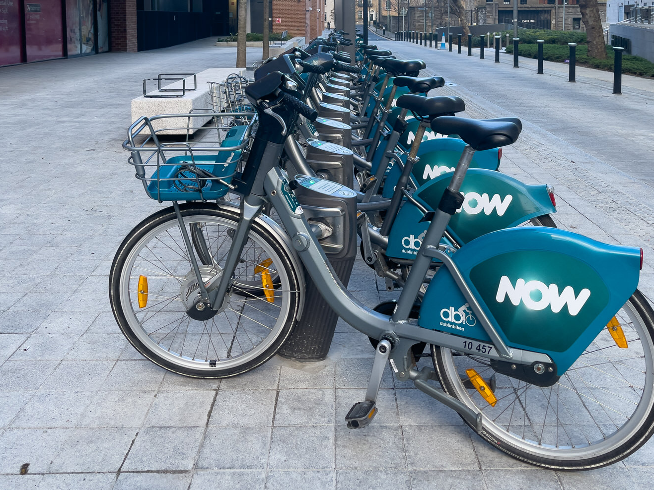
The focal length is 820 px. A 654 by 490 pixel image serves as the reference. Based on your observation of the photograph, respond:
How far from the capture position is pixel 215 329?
3955 millimetres

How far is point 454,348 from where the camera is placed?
2.77 m

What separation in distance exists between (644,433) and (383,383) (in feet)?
3.69

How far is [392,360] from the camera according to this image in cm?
295

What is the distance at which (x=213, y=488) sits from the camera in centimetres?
264

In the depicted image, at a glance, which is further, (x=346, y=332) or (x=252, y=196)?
(x=346, y=332)

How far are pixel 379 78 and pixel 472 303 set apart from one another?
174 inches

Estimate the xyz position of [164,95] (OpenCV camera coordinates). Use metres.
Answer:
(-2.08, -1.92, 10.54)

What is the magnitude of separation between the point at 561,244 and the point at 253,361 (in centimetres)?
137

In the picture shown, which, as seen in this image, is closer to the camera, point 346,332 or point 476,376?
point 476,376

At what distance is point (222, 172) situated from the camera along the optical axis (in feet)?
10.5

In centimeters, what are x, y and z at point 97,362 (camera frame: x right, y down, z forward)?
(-100, 51, 362)

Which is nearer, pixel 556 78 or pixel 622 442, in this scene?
pixel 622 442

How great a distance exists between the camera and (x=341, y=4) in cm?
1742

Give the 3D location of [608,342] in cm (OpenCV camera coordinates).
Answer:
(118, 41, 344)

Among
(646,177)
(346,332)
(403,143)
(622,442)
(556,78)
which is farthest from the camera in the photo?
(556,78)

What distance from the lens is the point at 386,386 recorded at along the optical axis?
3.38 meters

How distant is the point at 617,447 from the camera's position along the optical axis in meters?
2.64

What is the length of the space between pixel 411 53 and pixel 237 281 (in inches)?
1305

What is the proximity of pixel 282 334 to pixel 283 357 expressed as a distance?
0.41 metres

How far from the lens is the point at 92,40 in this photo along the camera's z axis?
91.0 feet

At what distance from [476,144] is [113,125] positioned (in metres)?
9.14

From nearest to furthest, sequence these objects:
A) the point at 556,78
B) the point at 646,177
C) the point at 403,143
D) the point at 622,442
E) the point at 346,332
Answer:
the point at 622,442 → the point at 346,332 → the point at 403,143 → the point at 646,177 → the point at 556,78
